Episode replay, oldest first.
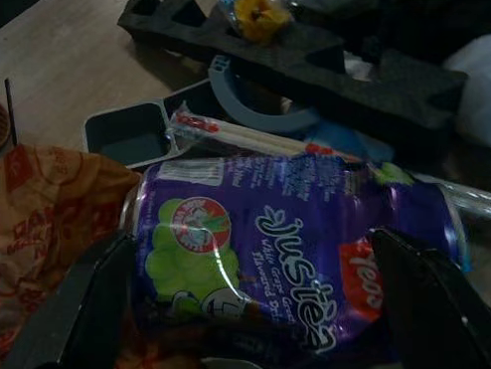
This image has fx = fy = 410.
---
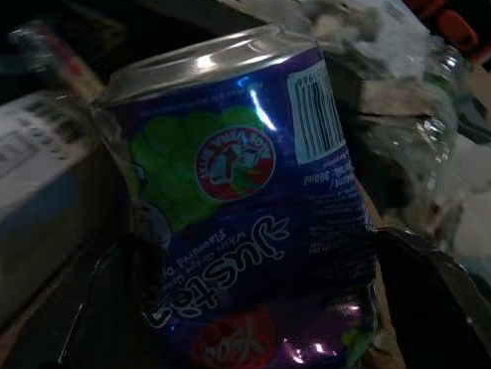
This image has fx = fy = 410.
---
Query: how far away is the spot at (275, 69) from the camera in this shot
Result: 8.6 centimeters
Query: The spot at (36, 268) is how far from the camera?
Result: 9.6 centimeters
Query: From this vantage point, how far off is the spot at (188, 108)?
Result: 8.2 centimeters
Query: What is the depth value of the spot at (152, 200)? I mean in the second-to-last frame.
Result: 12.2 centimeters
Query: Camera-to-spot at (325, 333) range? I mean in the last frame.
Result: 9.1 centimeters
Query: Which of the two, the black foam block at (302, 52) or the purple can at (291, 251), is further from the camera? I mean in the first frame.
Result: the black foam block
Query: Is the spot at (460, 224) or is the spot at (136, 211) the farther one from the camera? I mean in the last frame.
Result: the spot at (460, 224)
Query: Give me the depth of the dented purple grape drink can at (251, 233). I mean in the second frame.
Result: 9.1 centimeters
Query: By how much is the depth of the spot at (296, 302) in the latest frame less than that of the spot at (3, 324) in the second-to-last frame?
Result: 3.1 centimeters
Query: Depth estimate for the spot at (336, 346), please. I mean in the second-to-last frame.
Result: 10.6 centimeters
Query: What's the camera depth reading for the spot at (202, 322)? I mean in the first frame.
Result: 11.2 centimeters
